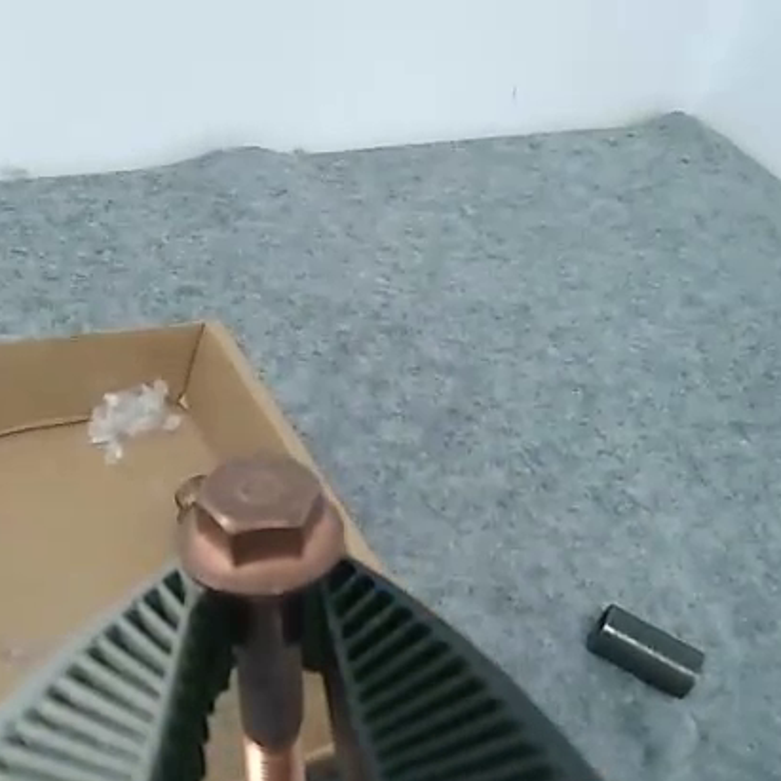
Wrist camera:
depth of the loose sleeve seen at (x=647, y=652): 28.7 cm.
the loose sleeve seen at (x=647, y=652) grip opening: 1.8 cm.
